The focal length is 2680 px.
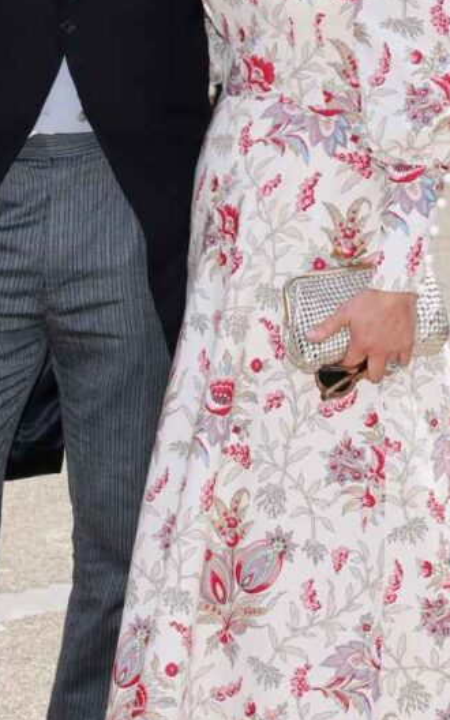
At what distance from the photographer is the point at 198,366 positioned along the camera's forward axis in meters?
3.83

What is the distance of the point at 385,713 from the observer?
12.4 feet

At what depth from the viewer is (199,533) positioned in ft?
12.5

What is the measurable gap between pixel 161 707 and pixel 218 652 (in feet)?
0.37

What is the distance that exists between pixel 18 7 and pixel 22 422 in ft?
2.18

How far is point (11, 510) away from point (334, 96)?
2.99 metres

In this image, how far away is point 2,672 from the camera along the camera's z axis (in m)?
5.26

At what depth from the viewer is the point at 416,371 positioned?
378 cm

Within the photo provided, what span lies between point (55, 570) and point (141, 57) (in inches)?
88.9

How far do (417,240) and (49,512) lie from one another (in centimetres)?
294

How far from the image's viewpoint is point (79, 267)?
3940 millimetres

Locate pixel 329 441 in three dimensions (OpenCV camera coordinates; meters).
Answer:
(0.14, 0.11, 3.74)

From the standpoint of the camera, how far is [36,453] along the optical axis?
415 cm

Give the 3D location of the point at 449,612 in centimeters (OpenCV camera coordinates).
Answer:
(31, 35, 378)

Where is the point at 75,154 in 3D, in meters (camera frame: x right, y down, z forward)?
(-0.22, -0.30, 3.94)

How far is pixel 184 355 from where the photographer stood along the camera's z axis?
3853 millimetres

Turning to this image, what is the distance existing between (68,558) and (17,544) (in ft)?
0.67

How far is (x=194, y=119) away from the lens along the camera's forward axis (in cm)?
401
